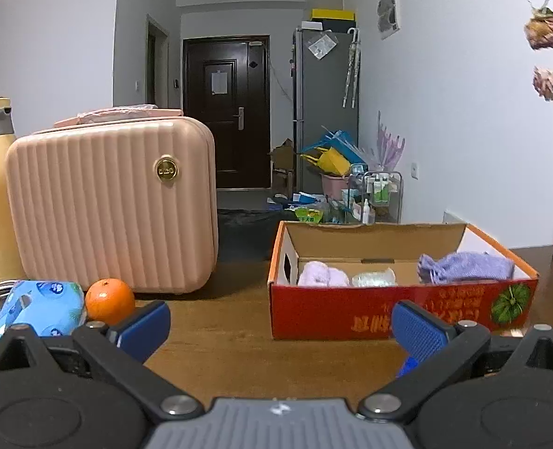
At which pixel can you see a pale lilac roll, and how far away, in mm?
[321, 274], 416 mm

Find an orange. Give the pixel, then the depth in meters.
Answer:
[111,301], 0.368 meters

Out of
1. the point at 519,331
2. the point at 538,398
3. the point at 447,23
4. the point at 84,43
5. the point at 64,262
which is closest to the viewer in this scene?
the point at 538,398

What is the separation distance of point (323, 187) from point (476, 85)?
5.808ft

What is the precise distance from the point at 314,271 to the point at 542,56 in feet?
3.245

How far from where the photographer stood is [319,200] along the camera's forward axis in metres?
2.858

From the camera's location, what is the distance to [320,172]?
9.212ft

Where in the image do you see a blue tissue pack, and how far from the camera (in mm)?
(37, 312), 293 mm

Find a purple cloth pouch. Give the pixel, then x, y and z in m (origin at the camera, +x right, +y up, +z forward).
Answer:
(466, 268), at (0.227, -0.054, 0.372)

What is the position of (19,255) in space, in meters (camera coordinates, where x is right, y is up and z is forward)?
(-0.413, -0.052, 0.447)

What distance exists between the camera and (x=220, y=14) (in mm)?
4058

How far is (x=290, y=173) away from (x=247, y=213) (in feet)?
9.186

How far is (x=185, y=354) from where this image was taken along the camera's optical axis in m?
0.344

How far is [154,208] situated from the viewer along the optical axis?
0.411m

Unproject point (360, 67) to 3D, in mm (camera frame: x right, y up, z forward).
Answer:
(724, 1349, 2726)

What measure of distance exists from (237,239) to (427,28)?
4.644ft

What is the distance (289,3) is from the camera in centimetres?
393.1

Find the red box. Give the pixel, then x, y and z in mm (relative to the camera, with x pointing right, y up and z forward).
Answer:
[346, 311], at (73, -91, 353)

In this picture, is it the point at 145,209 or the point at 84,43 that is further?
the point at 84,43

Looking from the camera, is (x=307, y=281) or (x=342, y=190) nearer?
(x=307, y=281)

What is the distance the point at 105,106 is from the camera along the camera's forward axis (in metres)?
2.328

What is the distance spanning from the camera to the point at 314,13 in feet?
9.005

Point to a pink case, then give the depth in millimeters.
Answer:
(112,205), 406 millimeters
